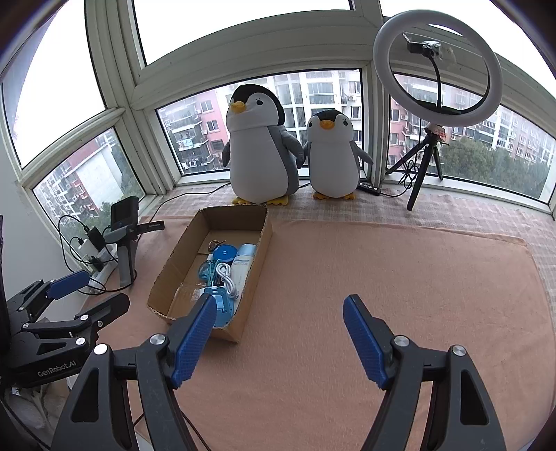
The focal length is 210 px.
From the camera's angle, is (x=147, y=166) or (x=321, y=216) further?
(x=147, y=166)

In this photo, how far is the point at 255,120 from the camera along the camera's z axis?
0.418m

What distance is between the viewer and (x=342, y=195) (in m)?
0.502

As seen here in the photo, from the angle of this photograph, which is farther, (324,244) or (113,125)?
(113,125)

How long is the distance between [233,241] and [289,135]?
0.279 meters

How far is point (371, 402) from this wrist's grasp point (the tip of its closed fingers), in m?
0.234

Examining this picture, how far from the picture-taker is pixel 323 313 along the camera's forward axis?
0.322 m

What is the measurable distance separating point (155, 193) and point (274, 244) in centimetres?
56.4

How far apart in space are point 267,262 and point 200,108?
519 mm

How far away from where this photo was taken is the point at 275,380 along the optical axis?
0.849 feet

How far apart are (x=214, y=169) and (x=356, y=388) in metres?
0.738

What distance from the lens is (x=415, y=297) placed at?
0.303 meters

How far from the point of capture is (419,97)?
0.359m

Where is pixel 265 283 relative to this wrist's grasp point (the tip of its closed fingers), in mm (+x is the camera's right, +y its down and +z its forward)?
(-25, 41, 251)

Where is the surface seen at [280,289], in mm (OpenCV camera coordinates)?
(2, 85, 366)

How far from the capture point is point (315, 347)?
28.5 centimetres

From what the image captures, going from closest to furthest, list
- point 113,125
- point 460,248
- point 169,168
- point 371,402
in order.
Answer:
point 371,402
point 460,248
point 113,125
point 169,168

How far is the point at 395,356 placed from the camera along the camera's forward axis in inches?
2.64

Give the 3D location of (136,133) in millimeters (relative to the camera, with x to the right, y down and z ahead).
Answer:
(-481, -364, 539)

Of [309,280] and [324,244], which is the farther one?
[324,244]

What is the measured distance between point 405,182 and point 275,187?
330 millimetres

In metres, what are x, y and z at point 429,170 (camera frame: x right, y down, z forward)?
(0.450, -0.211, 0.504)

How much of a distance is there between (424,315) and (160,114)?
89.8 centimetres

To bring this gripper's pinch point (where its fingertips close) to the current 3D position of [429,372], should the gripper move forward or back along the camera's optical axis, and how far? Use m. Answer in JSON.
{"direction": "back", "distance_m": 0.072}

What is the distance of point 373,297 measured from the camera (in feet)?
1.057

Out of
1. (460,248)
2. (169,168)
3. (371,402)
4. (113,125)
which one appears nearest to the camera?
(371,402)

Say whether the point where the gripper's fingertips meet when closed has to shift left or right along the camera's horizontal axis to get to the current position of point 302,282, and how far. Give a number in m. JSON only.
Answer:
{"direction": "right", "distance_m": 0.040}
